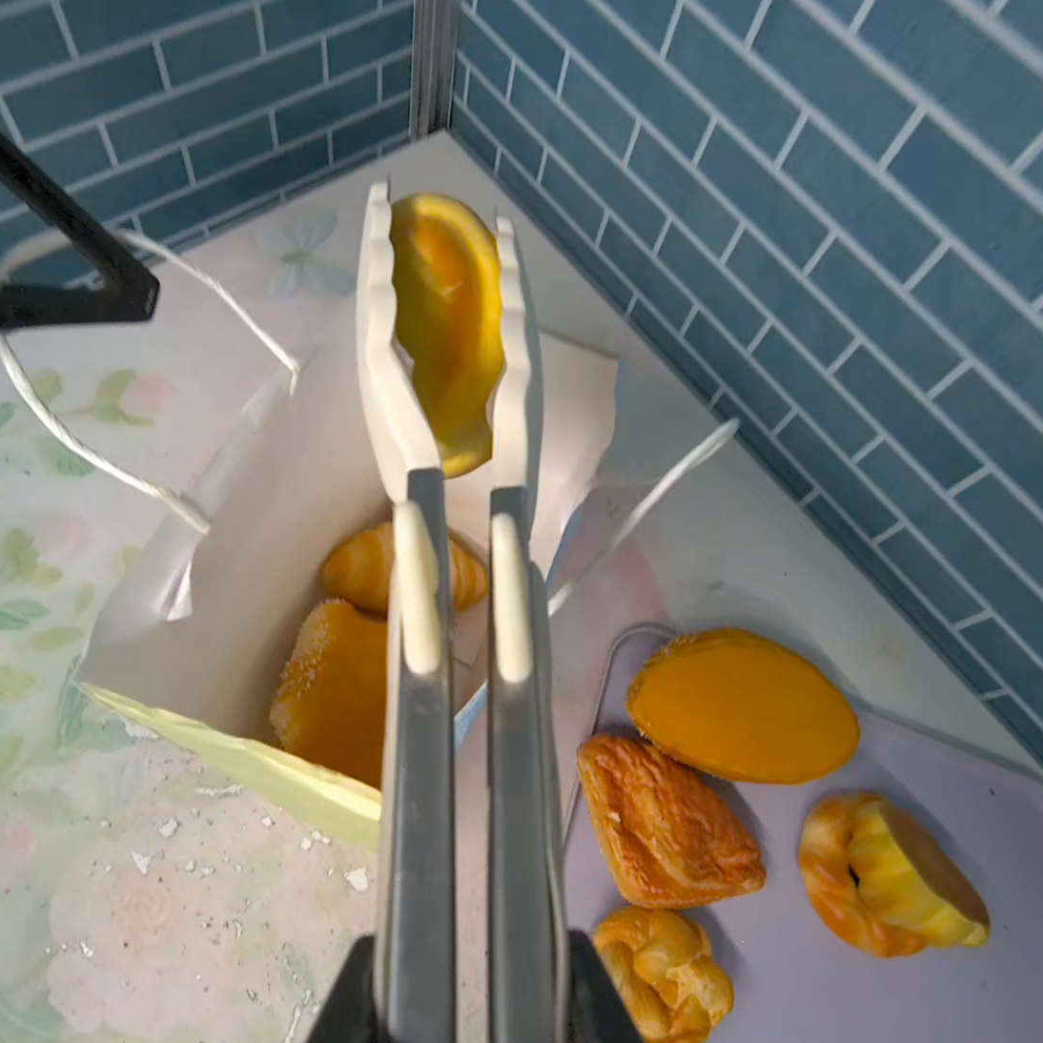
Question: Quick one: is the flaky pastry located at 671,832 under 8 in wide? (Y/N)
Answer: Y

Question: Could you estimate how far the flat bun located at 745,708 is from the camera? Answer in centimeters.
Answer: 45.0 cm

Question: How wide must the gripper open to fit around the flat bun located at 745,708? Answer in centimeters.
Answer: 10.0 cm

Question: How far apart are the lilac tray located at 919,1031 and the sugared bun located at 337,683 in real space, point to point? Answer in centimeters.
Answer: 46.2 cm

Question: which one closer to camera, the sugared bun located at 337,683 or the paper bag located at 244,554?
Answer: The paper bag

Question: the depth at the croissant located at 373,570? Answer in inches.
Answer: 16.2 in

